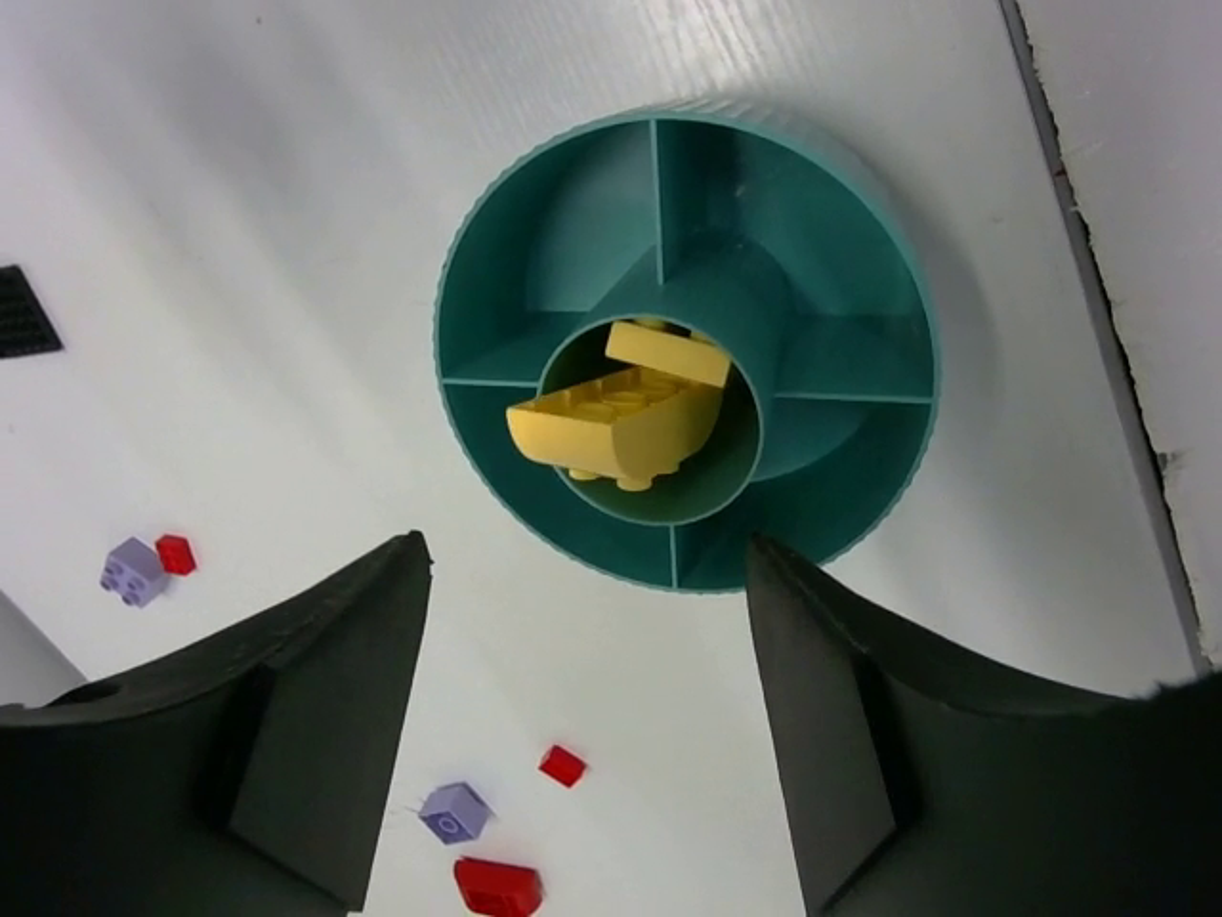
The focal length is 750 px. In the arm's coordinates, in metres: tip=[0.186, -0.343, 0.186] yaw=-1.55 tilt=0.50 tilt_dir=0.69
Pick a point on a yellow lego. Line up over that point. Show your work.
Yellow lego: at (625, 425)
Where the gripper would land: (645, 458)
Gap right in the image ≈ -0.004 m
Gap up in the image ≈ 0.010 m
Image right, in the arm's axes = (cos(yaw), sin(yaw)) = (cos(-1.55), sin(-1.55)) = (0.021, -1.000)
Image up, in the arm's axes = (-sin(yaw), cos(yaw)) = (1.000, 0.021)
Move = gap right * image right + gap up * image up = -0.004 * (0.021, -1.000) + 0.010 * (1.000, 0.021) = (0.010, 0.004) m
New position = tip + move = (0.186, -0.343) + (0.010, 0.004) = (0.196, -0.339) m
Distance to move = sqrt(0.010^2 + 0.004^2) = 0.011 m
Lined up already (within 0.02 m)? 0.011 < 0.02, so yes
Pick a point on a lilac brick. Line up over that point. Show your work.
Lilac brick: at (455, 812)
Where the gripper would land: (645, 458)
Gap right in the image ≈ -0.162 m
Gap up in the image ≈ -0.348 m
Image right, in the arm's axes = (cos(yaw), sin(yaw)) = (cos(-1.55), sin(-1.55)) = (0.021, -1.000)
Image up, in the arm's axes = (-sin(yaw), cos(yaw)) = (1.000, 0.021)
Move = gap right * image right + gap up * image up = -0.162 * (0.021, -1.000) + (-0.348) * (1.000, 0.021) = (-0.351, 0.155) m
New position = tip + move = (0.186, -0.343) + (-0.351, 0.155) = (-0.165, -0.188) m
Distance to move = sqrt((-0.351)^2 + 0.155^2) = 0.384 m
Lined up already (within 0.02 m)? 0.384 >= 0.02, so no
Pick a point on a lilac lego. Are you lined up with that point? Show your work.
Lilac lego: at (134, 574)
Where the gripper would land: (645, 458)
Gap right in the image ≈ -0.361 m
Gap up in the image ≈ -0.190 m
Image right, in the arm's axes = (cos(yaw), sin(yaw)) = (cos(-1.55), sin(-1.55)) = (0.021, -1.000)
Image up, in the arm's axes = (-sin(yaw), cos(yaw)) = (1.000, 0.021)
Move = gap right * image right + gap up * image up = -0.361 * (0.021, -1.000) + (-0.190) * (1.000, 0.021) = (-0.198, 0.357) m
New position = tip + move = (0.186, -0.343) + (-0.198, 0.357) = (-0.012, 0.014) m
Distance to move = sqrt((-0.198)^2 + 0.357^2) = 0.408 m
Lined up (within 0.02 m)? 0.408 >= 0.02, so no
